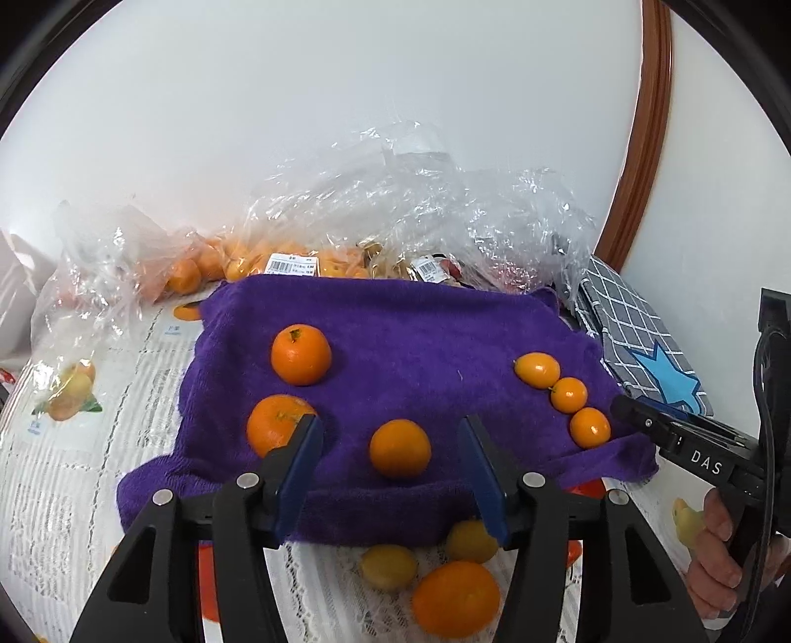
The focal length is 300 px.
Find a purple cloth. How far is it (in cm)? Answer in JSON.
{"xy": [426, 353], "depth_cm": 26.0}
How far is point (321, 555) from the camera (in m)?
0.12
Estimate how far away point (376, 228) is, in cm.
35.5
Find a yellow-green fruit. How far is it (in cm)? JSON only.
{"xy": [388, 568], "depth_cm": 10.8}
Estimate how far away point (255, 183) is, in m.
0.32
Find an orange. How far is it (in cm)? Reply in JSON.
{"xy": [300, 346], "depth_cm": 19.1}
